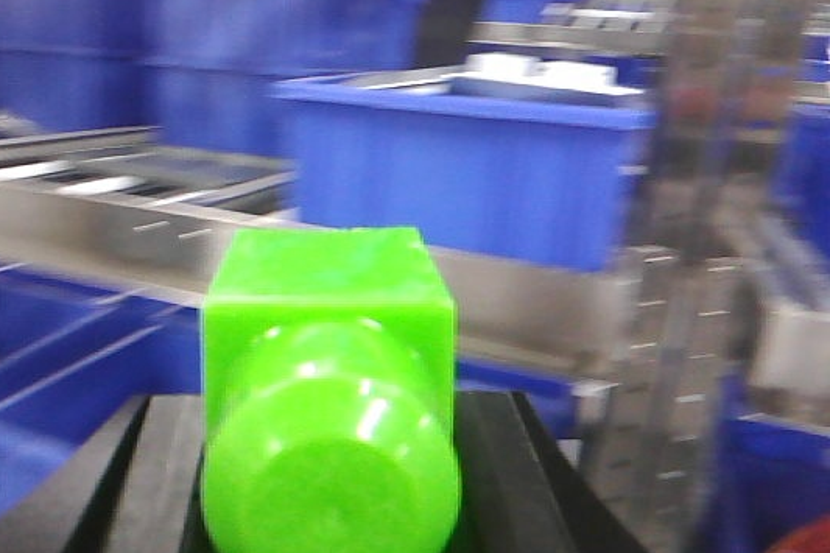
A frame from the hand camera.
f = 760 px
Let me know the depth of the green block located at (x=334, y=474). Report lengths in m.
About 0.085 m.

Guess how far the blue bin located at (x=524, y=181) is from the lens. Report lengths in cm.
About 73.0 cm.

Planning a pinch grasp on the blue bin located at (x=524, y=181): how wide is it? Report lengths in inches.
About 5.9 in.

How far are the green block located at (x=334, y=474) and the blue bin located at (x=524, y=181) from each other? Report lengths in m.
About 0.680 m.

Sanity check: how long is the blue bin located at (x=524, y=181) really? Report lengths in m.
About 0.342 m.

